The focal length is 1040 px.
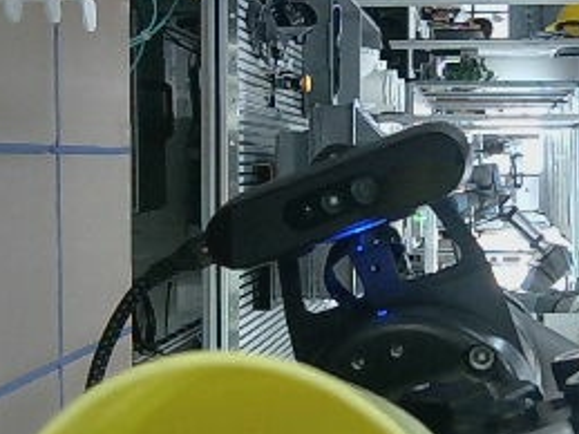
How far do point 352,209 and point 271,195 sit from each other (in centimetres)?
2.6

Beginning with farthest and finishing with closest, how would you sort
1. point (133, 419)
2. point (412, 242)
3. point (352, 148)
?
point (412, 242) > point (352, 148) > point (133, 419)

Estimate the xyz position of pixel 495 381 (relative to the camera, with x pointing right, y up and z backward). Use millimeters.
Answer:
(54, -43, -269)

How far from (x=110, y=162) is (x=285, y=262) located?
1.031 m

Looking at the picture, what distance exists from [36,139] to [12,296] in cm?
16.9

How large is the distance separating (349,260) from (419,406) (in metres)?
0.064

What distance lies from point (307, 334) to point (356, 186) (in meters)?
0.048

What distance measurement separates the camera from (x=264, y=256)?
1.053ft

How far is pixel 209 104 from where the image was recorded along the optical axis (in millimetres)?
1976

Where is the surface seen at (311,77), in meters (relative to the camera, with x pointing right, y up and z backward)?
(0.053, 0.327, -2.431)

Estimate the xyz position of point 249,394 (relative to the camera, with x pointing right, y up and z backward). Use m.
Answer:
(-0.007, -0.030, -0.175)

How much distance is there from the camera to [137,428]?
0.577 ft

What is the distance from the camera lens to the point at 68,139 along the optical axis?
120.1 centimetres

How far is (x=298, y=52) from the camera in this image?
2.410m

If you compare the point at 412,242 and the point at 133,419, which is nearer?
the point at 133,419

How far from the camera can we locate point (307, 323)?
1.035ft

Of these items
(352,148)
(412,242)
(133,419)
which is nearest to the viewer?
(133,419)

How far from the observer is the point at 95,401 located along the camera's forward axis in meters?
0.162

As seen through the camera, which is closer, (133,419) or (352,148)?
(133,419)

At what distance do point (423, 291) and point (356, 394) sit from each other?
0.479ft

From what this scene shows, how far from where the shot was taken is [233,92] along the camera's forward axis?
199.7 centimetres

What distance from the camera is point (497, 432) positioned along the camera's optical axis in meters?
0.233
